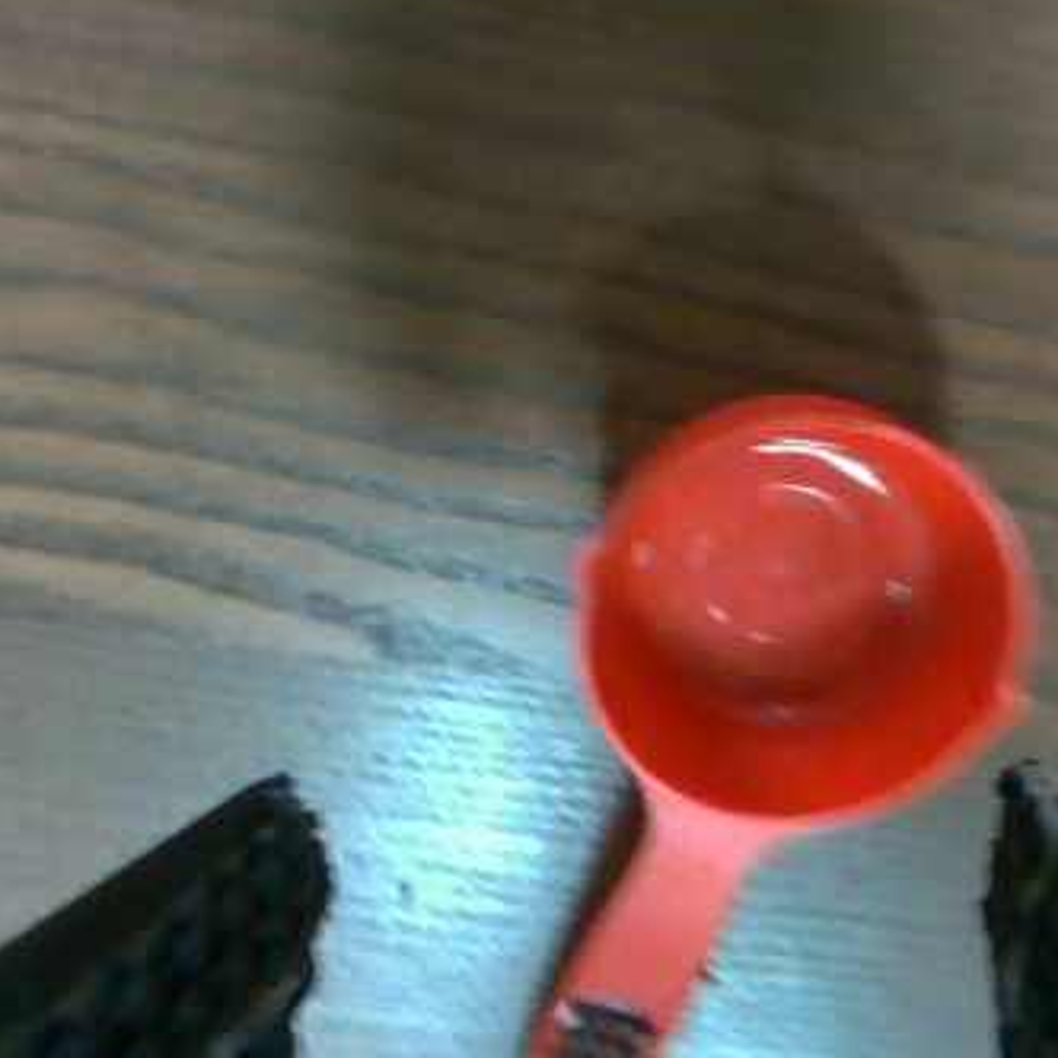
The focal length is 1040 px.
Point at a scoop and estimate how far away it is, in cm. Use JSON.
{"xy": [807, 610], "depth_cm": 17.4}
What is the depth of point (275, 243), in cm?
16.1
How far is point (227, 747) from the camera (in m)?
0.175
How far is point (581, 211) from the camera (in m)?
0.164
